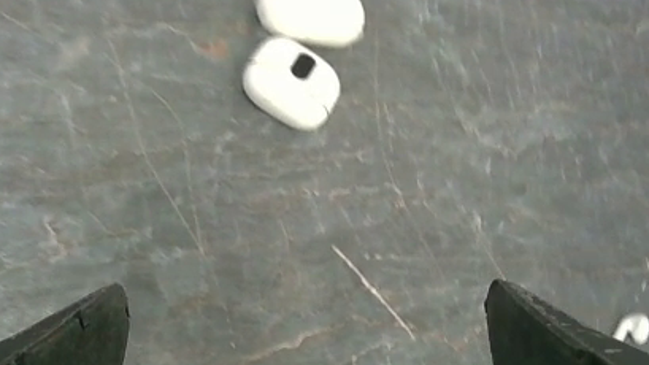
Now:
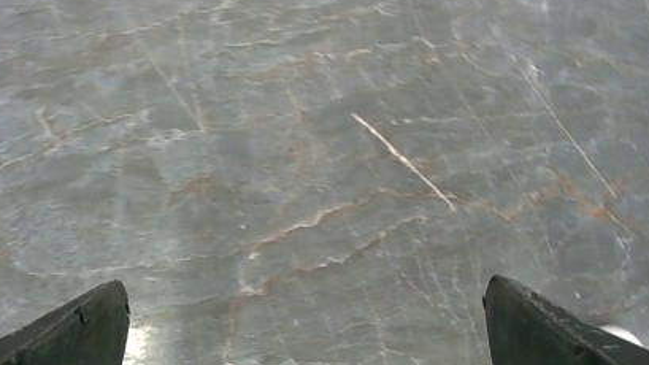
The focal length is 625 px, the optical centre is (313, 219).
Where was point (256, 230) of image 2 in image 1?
[244, 349]
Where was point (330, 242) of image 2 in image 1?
[309, 363]
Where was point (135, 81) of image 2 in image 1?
[142, 199]
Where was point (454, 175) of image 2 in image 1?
[414, 308]
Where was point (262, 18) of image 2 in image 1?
[260, 153]
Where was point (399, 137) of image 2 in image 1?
[370, 270]
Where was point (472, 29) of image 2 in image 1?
[431, 181]
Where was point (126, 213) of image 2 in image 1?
hidden
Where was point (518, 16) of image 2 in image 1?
[467, 174]
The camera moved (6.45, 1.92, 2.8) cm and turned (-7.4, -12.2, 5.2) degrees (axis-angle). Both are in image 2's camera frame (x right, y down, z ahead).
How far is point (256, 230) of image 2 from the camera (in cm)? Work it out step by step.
Match in image 1: (244, 349)
Lens distortion: small
Corrected for the turn = (244, 349) rotated by (7.4, 12.2, -5.2) degrees = (386, 266)
Shift in x = 386 - 256 = 130 px
Pixels from centre = 386 - 313 = 73 px
Depth = (focal length × move right - pixels from centre × move ahead) / shift = (625 × 6.45 - 73 × 2.8) / 130 = (4031.25 - 204.4) / 130 = 3826.85 / 130 = 29.4 cm
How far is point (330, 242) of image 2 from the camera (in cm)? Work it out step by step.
Match in image 1: (309, 363)
Lens distortion: small
Corrected for the turn = (309, 363) rotated by (7.4, 12.2, -5.2) degrees = (452, 276)
Shift in x = 452 - 330 = 122 px
Pixels from centre = 452 - 313 = 139 px
Depth = (focal length × move right - pixels from centre × move ahead) / shift = (625 × 6.45 - 139 × 2.8) / 122 = (4031.25 - 389.2) / 122 = 3642.05 / 122 = 29.9 cm
